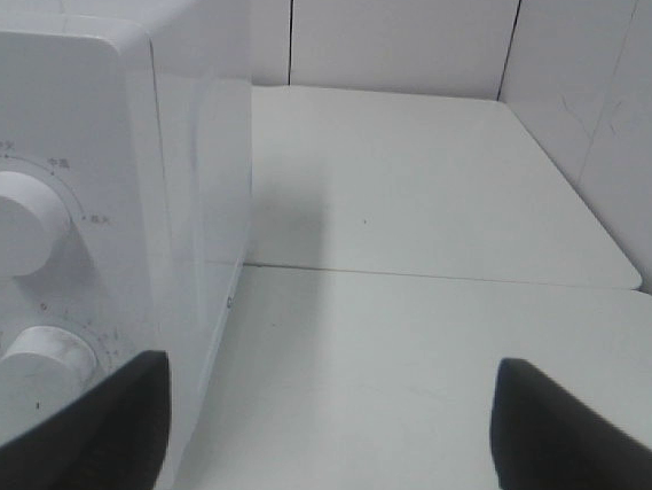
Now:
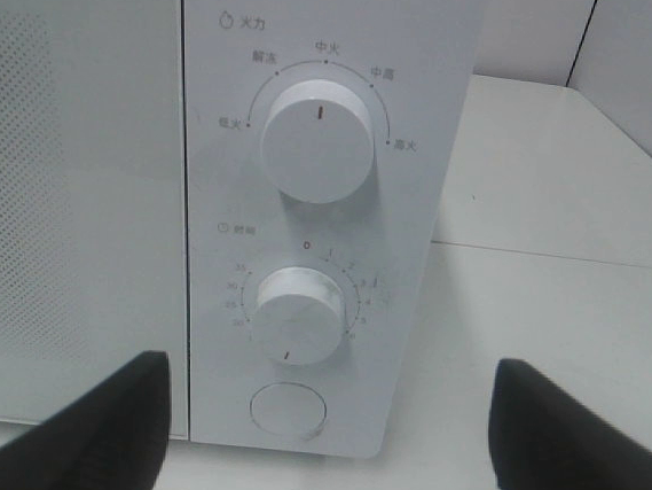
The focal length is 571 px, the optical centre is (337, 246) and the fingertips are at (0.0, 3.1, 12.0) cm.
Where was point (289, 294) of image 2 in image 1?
[20, 353]
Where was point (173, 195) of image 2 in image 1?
out of view
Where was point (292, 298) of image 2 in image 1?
[23, 357]
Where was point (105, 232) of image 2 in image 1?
out of view
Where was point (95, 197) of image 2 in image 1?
out of view
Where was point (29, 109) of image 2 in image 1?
out of view
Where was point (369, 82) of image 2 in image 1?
[49, 170]
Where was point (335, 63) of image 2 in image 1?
[14, 157]
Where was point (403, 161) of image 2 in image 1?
[103, 232]
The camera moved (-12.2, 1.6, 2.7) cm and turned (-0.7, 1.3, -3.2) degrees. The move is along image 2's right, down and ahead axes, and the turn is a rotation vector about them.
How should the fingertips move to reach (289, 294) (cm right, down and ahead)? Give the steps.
Same point in image 1: (20, 353)
Lens distortion: small
Corrected for the turn = (20, 353) rotated by (0.7, -1.3, 3.2) degrees = (-2, 329)
Shift in x = -2 − 289 = -291 px
Pixels from centre = -2 − 337 = -339 px
Depth = (focal length × move right − pixels from centre × move ahead) / shift = (571 × (-12.2) − (-339) × 2.7) / (-291) = (-6966.2 − (-915.3)) / (-291) = -6050.9 / (-291) = 20.8 cm
Right of the camera = (x − centre x) × depth / focal length = (289 − 337) × 20.8 / 571 = -1.7 cm
Down from the camera = (y − centre y) × depth / focal length = (294 − 246) × 20.8 / 571 = 1.7 cm
From the fingertips = (right, down, depth) − fingertips = (-1.7, 1.7, 20.8) − (0.0, 3.1, 12.0) = (-1.7, -1.4, 8.8) cm
If I closed now, would that point be between the fingertips? no
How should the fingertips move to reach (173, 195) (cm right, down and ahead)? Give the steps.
Same point in image 1: out of view, so can't triangulate
Depth ≈ 21.3 cm
Right of the camera = (x − centre x) × depth / focal length = (173 − 337) × 21.3 / 571 = -6.1 cm
Down from the camera = (y − centre y) × depth / focal length = (195 − 246) × 21.3 / 571 = -1.9 cm
From the fingertips = (right, down, depth) − fingertips = (-6.1, -1.9, 21.3) − (0.0, 3.1, 12.0) = (-6.1, -5.0, 9.3) cm
If I closed now, would that point be between the fingertips? no
